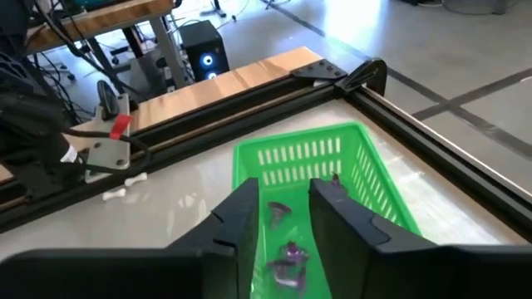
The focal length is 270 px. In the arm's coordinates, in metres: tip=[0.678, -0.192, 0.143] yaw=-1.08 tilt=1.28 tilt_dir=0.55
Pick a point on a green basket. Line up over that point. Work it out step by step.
Green basket: at (365, 179)
Where the gripper would land: below the picture
Error right in the picture ≈ 0.057 m
Error up in the picture ≈ 0.083 m
Picture right, in the arm's axes = (cos(yaw), sin(yaw)) = (cos(-1.08), sin(-1.08)) = (0.471, -0.882)
Picture up, in the arm's axes = (-sin(yaw), cos(yaw)) = (0.882, 0.471)
Move = error right × picture right + error up × picture up = 0.057 × (0.471, -0.882) + 0.083 × (0.882, 0.471) = (0.100, -0.011) m
New position = tip + move = (0.678, -0.192) + (0.100, -0.011) = (0.778, -0.203) m
Length of the move = √(0.100² + (-0.011)²) = 0.101 m
Lined up before moving (within 0.02 m)? 0.101 ≥ 0.02, so no
